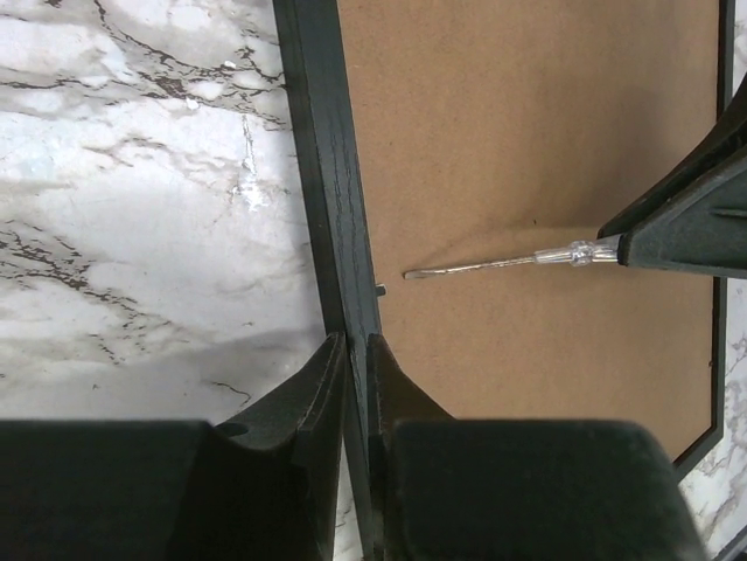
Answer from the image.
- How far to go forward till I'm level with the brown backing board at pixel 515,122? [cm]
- About 10.4 centimetres along the axis.
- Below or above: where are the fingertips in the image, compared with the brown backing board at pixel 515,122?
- In the image, the fingertips are below the brown backing board at pixel 515,122.
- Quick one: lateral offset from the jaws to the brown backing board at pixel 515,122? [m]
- Should be 0.068 metres to the right.
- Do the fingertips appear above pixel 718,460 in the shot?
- Yes.
